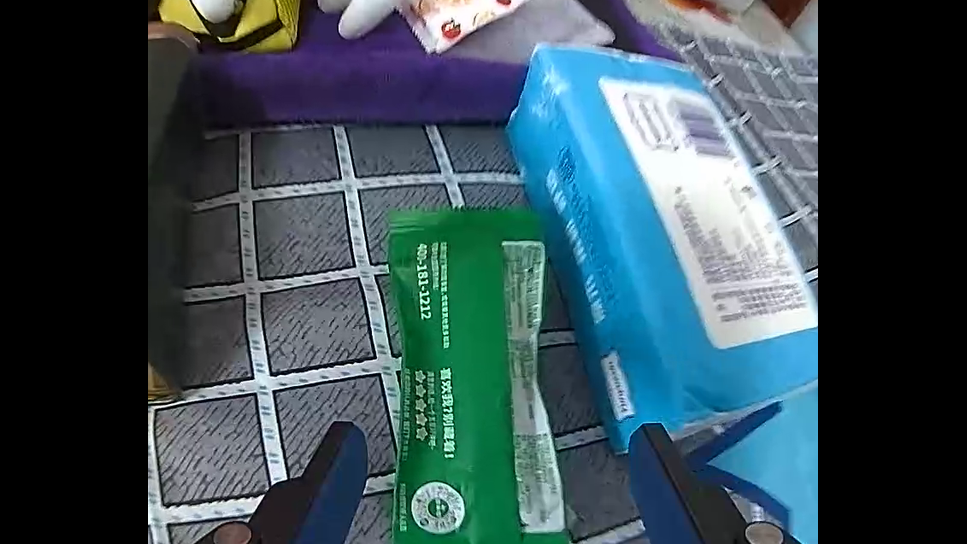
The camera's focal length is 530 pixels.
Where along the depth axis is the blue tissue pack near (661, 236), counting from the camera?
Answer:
16.4 cm
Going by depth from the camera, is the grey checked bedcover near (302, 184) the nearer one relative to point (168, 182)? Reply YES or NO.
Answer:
NO
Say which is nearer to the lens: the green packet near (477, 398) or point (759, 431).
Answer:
the green packet near (477, 398)
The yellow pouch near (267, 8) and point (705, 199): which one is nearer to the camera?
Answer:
point (705, 199)
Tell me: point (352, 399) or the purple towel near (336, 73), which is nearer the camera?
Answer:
point (352, 399)
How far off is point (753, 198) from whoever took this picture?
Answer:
19.1 cm
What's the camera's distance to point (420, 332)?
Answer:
16.9 cm
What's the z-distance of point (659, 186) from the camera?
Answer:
17.5 cm
